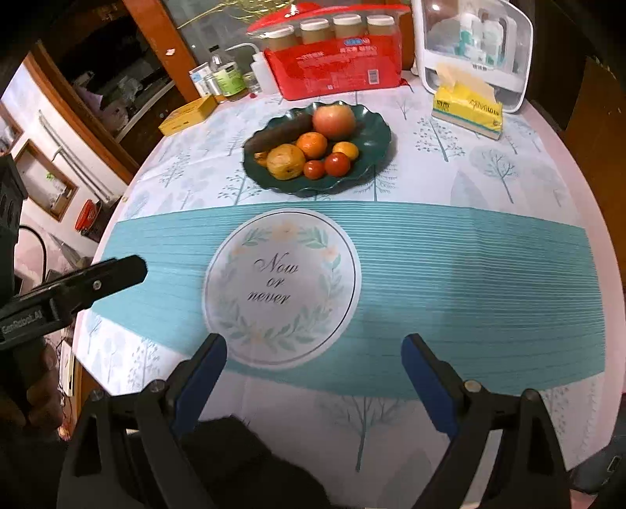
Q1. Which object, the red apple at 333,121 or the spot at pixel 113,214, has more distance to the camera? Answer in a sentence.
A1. The spot at pixel 113,214 is further away.

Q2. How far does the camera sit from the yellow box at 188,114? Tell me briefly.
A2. Looks like 0.517 m.

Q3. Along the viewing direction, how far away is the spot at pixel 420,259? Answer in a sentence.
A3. It's about 0.248 m away.

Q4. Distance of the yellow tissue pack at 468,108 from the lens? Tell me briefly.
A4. 0.277 m.

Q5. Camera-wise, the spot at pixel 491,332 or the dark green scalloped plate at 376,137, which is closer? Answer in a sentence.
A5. Pretty sure it's the spot at pixel 491,332.

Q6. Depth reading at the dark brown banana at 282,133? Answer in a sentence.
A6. That's 0.303 m.

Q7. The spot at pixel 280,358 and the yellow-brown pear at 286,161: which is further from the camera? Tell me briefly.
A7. The yellow-brown pear at 286,161, I'd say.

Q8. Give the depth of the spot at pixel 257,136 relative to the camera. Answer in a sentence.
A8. It's roughly 0.291 m from the lens.

